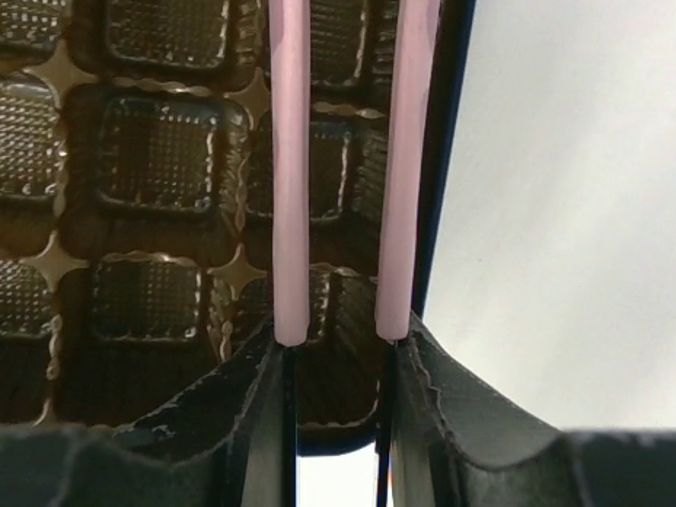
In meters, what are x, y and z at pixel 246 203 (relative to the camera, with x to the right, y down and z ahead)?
(-0.023, -0.013, 0.163)

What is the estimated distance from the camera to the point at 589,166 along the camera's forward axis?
0.235 m

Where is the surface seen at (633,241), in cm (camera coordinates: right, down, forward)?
(11.9, -0.5, 25.0)

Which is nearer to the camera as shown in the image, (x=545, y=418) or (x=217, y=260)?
(x=217, y=260)

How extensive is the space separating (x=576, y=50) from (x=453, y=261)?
0.285 feet

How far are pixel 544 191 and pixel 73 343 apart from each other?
0.550 feet

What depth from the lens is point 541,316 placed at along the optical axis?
0.248m

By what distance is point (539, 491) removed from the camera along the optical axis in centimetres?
4.2

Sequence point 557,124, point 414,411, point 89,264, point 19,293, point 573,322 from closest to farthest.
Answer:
point 414,411, point 89,264, point 19,293, point 557,124, point 573,322

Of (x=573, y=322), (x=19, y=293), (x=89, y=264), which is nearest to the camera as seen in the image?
(x=89, y=264)

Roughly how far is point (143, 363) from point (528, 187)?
0.147 metres

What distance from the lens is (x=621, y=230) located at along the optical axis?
0.247 meters

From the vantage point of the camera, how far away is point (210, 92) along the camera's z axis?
6.34 inches

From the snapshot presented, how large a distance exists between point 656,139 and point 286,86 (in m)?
0.190

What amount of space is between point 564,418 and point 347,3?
0.627 ft

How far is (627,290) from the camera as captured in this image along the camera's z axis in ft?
0.839

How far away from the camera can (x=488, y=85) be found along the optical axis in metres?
0.216

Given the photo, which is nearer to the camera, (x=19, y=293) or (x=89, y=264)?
(x=89, y=264)

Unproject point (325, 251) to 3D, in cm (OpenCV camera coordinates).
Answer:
(-0.3, -0.1, 17.6)

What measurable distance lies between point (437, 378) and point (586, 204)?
0.552ft

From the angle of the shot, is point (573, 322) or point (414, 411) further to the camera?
point (573, 322)

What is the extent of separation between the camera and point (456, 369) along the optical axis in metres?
0.100

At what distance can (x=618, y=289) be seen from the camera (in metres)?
0.254
